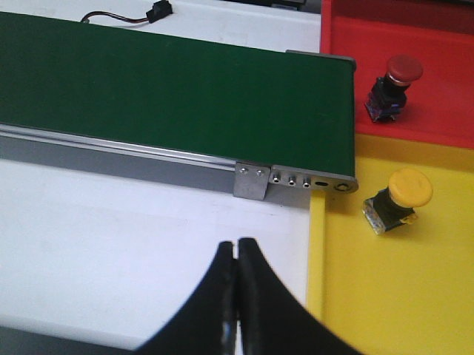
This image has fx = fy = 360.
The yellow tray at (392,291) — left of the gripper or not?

no

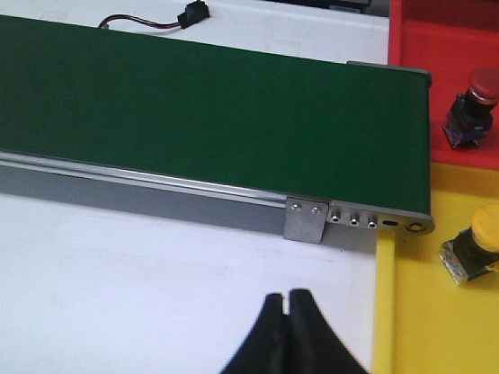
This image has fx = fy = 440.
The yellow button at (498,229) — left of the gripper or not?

no

